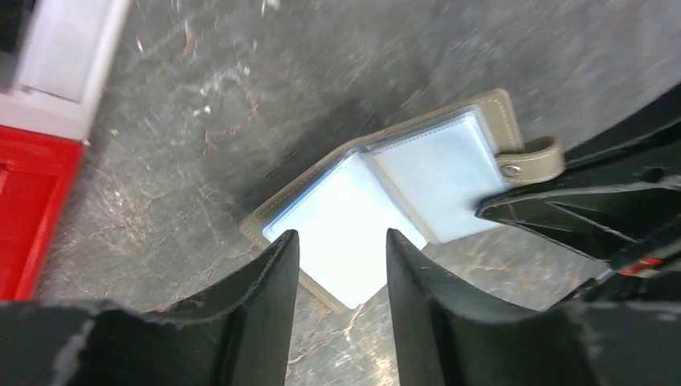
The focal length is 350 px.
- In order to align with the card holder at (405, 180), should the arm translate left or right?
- Right
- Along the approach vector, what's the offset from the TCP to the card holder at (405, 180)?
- About 1.9 in
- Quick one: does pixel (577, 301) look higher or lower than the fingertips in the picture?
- Lower
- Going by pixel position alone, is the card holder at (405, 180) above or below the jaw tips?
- Above
